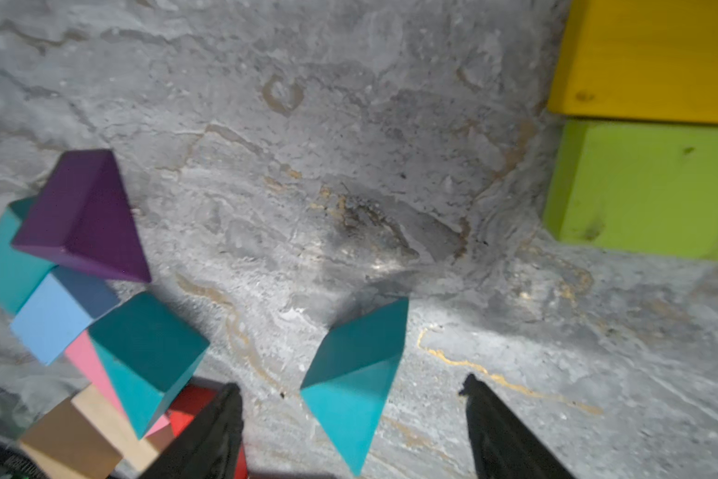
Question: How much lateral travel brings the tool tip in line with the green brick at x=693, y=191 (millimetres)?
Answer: 83 millimetres to the right

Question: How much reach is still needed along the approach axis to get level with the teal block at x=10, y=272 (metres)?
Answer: 0.059 metres

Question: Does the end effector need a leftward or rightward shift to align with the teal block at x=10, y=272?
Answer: left

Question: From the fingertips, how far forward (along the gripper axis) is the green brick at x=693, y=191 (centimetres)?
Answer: 1.0 centimetres

